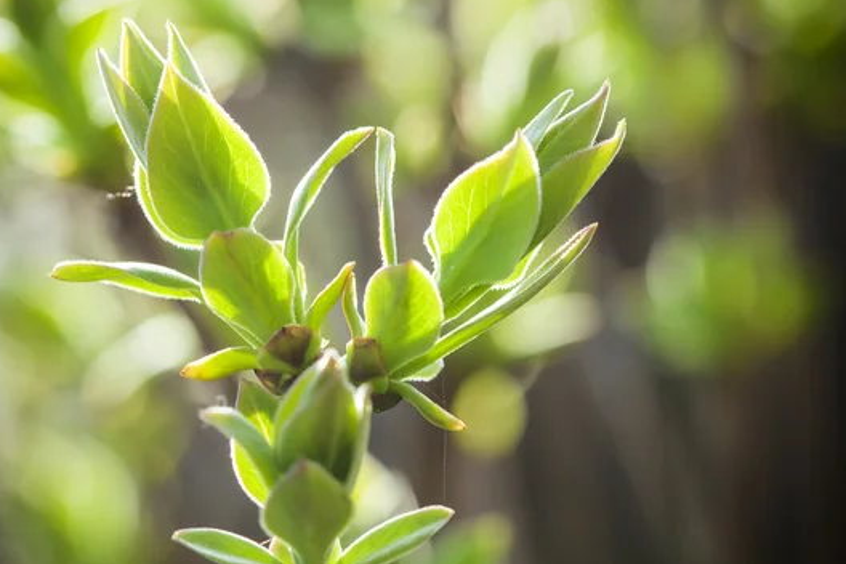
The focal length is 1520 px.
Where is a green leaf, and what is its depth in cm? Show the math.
Location: (502, 303)
Opposite edges: (394, 377), (595, 231)
Size in the image = √((595 − 394)² + (377 − 231)²) = 248 px
Physical size ≈ 2.7 cm
Distance from the camera = focal length × physical size / size in the image = 1520 × 2.7 / 248 = 16.5 cm
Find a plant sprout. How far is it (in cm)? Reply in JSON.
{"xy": [290, 324], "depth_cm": 17.1}
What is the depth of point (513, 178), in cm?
16.6
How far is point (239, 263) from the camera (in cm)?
16.5
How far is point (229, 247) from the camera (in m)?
0.164
